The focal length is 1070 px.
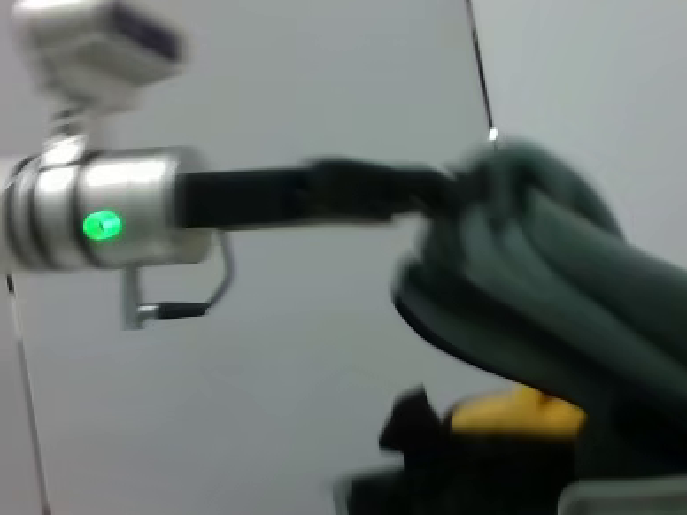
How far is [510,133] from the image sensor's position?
91.3 cm

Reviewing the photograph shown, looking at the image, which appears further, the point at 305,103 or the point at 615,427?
the point at 305,103

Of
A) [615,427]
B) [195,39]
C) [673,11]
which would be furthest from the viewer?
[195,39]

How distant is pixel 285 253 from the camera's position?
0.857m

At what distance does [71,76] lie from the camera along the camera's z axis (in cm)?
52.3

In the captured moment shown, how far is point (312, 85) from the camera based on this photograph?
2.908ft

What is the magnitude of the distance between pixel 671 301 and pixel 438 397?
0.510 m

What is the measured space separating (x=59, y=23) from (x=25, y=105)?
317 mm

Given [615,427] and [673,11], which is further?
[673,11]

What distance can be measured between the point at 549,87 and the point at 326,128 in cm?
18.4

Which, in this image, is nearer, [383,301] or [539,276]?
[539,276]

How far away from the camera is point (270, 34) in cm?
88.3

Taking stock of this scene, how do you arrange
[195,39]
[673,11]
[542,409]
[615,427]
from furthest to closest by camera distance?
1. [195,39]
2. [673,11]
3. [542,409]
4. [615,427]

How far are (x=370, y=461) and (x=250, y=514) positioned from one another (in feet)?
0.342

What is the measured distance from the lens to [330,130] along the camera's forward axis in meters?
0.885

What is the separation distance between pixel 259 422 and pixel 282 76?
27.8 centimetres

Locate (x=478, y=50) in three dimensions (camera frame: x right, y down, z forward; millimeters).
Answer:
(118, -180, 938)

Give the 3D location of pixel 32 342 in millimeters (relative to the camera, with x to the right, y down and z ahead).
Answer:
(-221, 61, 785)

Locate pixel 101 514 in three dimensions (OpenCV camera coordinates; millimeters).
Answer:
(-173, 185, 781)

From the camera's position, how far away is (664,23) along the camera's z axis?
0.743 meters

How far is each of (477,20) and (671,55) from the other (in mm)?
239

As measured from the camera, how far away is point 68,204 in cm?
50.1

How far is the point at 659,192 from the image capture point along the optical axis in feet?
2.484
